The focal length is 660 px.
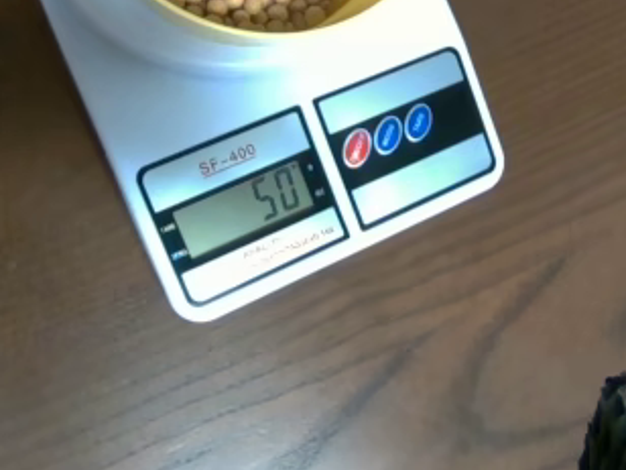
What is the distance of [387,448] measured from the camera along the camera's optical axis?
278 mm

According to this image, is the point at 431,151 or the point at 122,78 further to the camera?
the point at 431,151

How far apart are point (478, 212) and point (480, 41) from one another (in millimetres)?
78

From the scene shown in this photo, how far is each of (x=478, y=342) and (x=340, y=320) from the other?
0.06 meters

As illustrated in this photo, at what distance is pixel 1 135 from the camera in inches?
9.52

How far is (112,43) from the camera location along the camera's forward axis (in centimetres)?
23.1

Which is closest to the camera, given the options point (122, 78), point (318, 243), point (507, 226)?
point (122, 78)

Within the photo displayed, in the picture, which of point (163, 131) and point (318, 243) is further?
point (318, 243)

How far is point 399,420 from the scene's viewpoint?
0.919 ft

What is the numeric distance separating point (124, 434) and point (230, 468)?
0.141ft

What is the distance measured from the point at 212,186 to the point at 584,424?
198mm

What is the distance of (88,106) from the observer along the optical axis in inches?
9.02

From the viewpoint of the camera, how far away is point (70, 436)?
0.24 metres

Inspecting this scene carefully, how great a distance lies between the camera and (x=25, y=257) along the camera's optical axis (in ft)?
0.80

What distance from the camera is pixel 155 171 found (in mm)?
236

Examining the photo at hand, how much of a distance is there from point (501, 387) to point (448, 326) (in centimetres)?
3.6

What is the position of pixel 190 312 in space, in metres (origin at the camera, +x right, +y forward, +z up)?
(-0.045, 0.243, -0.028)

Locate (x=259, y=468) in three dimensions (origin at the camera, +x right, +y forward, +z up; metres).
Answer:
(-0.021, 0.263, -0.091)

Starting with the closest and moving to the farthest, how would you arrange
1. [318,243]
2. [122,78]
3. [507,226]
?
[122,78] → [318,243] → [507,226]

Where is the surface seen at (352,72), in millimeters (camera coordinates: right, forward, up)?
(15, 258, 64)

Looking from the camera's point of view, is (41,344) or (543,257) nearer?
(41,344)

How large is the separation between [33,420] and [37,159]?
0.316ft

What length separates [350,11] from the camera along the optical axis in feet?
0.72
